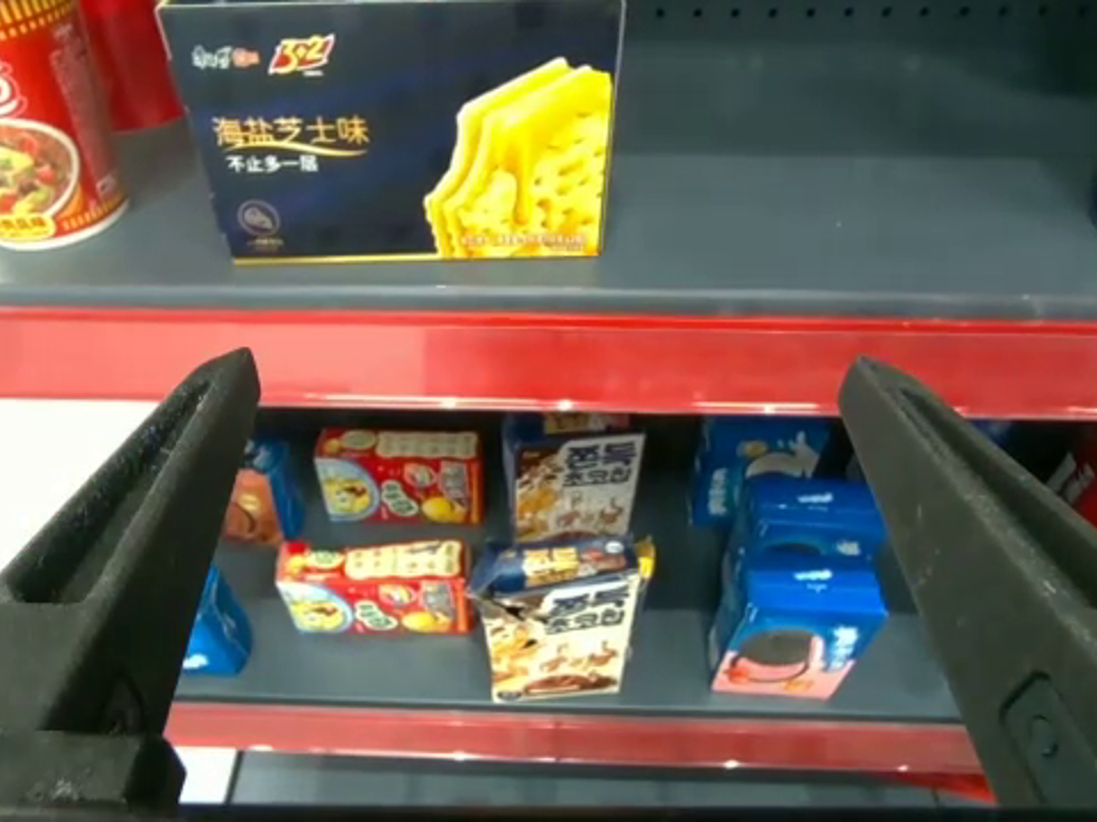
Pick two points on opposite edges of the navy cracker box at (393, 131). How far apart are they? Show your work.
Physical size ≈ 15.8 cm
Edge pixels: (193, 131), (611, 131)
Size in pixels = 611 - 193 = 418 px
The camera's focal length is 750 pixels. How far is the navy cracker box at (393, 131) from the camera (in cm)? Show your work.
Depth = focal length * physical size / size in pixels = 750 * 15.8 / 418 = 28.3 cm
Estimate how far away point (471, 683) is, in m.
0.605
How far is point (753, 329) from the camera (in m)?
0.298
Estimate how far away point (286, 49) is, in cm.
25.9
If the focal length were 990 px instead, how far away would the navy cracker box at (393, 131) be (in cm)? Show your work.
Depth = focal length * physical size / size in pixels = 990 * 15.8 / 418 = 37.4 cm
